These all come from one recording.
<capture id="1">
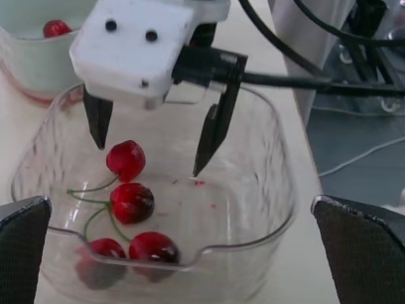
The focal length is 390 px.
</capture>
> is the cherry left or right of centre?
Left
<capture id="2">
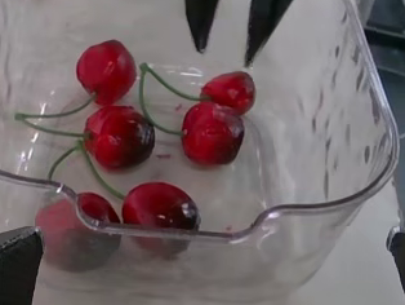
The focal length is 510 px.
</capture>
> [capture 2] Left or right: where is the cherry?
Left
